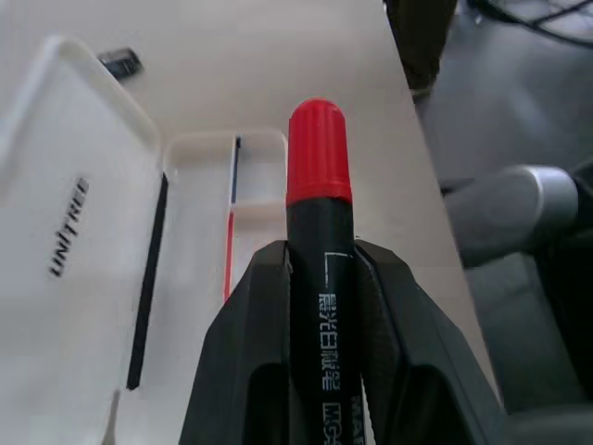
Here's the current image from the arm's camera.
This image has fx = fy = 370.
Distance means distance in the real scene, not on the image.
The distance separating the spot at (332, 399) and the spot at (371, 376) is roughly 10 millimeters.
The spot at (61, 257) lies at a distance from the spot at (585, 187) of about 437 millimeters.
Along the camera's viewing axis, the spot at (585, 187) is 356 millimeters out.
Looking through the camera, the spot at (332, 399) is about 75 millimeters away.
